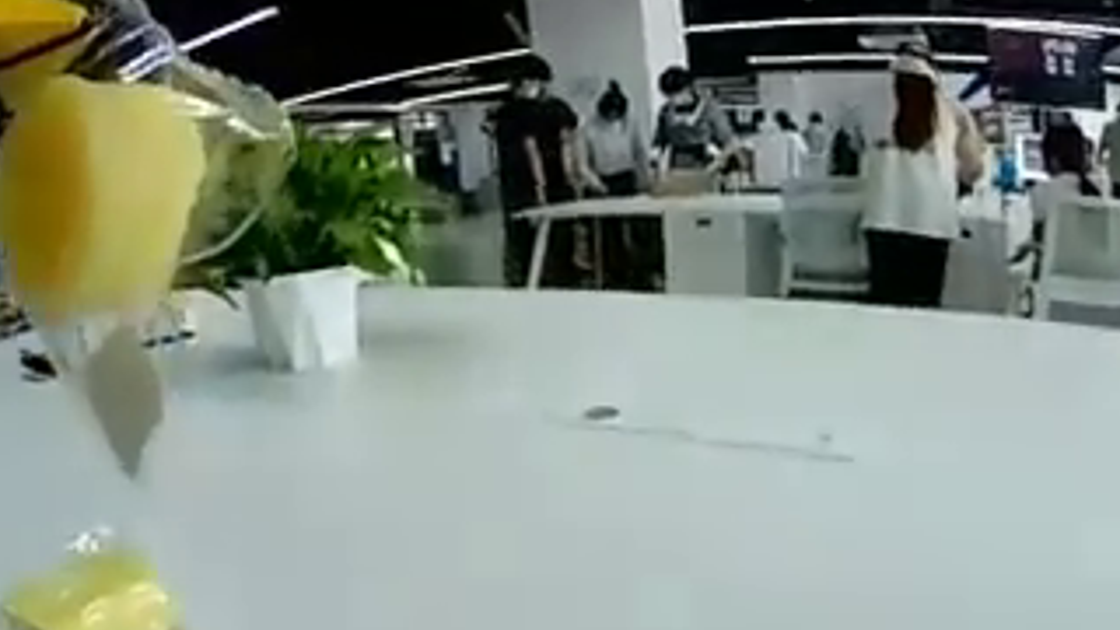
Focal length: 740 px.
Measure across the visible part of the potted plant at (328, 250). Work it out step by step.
Physical size ≈ 30.6 cm
Edges: (260, 344), (398, 155)
Apparent size = √((398 − 260)² + (344 − 155)²) = 234 px
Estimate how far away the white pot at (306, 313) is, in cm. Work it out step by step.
Physical size ≈ 13.5 cm
Edges: (254, 330), (355, 313)
Apparent size = √((355 − 254)² + (330 − 313)²) = 102 px
Distance = focal length × physical size / apparent size = 740 × 13.5 / 102 = 97.9 cm
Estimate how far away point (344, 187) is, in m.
0.876
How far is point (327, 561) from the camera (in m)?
0.469
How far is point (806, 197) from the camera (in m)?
2.930
